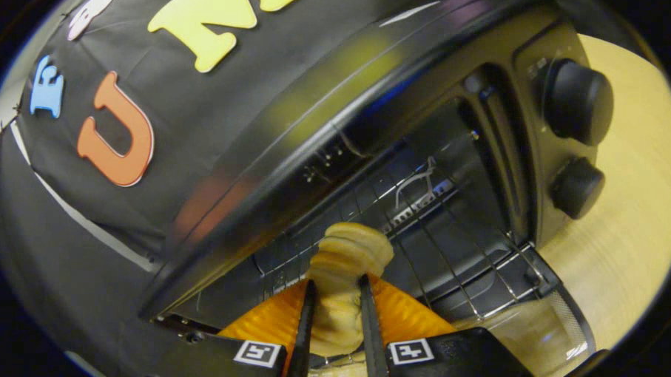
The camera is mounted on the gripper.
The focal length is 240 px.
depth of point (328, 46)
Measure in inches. Roughly 16.0 in.
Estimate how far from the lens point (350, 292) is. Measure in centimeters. Roughly 12.1 cm.
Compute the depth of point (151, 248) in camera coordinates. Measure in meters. It's about 0.581 m away.
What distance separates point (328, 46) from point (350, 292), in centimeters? Roughly 49.1 cm in a straight line.
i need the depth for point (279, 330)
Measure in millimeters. Close to 82 mm.
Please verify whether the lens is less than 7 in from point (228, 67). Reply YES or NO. NO
